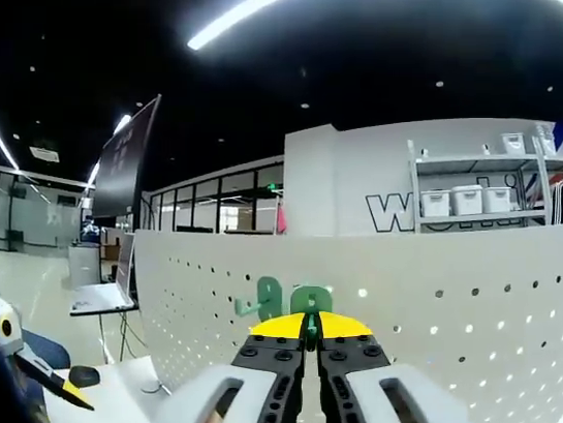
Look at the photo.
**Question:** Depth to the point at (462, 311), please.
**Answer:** approx. 0.092 metres

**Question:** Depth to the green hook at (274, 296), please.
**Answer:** approx. 0.173 metres

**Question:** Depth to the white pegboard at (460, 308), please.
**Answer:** approx. 0.094 metres

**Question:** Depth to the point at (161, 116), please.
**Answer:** approx. 2.647 metres

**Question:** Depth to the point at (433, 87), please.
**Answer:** approx. 1.681 metres

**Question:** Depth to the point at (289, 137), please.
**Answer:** approx. 3.028 metres

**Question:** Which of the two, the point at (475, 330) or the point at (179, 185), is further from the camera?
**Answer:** the point at (179, 185)

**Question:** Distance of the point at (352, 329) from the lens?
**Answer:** approx. 0.084 metres

